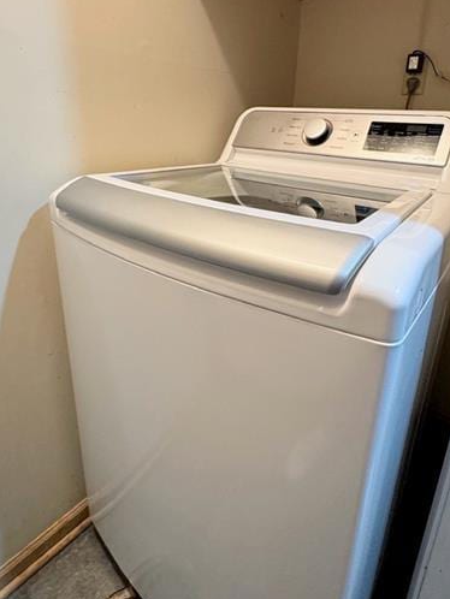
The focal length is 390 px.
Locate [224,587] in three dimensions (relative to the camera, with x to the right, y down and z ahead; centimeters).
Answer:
(0, 51, 80)

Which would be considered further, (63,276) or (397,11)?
(397,11)

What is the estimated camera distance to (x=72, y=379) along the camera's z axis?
1.04 metres

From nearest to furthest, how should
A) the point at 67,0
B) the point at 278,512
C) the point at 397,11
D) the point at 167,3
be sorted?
the point at 278,512 → the point at 67,0 → the point at 167,3 → the point at 397,11

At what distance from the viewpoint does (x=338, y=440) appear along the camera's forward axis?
0.51 m

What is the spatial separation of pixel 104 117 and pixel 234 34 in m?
0.58

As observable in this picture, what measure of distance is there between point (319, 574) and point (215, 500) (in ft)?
0.61

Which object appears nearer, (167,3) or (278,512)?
(278,512)

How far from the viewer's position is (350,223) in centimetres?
61

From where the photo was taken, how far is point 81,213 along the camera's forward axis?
71 cm

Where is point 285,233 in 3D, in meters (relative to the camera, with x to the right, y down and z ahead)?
(0.08, -0.09, 0.49)

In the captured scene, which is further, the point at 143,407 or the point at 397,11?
the point at 397,11

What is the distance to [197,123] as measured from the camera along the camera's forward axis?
117cm

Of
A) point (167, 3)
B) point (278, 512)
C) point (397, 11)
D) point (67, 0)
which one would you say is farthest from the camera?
point (397, 11)

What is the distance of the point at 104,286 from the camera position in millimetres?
725

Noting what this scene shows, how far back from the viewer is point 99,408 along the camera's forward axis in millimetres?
919

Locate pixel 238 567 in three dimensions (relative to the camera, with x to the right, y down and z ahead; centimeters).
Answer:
(3, 44, 75)

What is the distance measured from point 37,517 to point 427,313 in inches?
45.2

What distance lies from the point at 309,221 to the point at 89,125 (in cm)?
66

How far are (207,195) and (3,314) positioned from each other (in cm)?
53

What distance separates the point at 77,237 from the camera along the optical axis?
0.75 meters

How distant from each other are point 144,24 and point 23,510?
1.29 metres

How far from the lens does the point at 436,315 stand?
694 millimetres
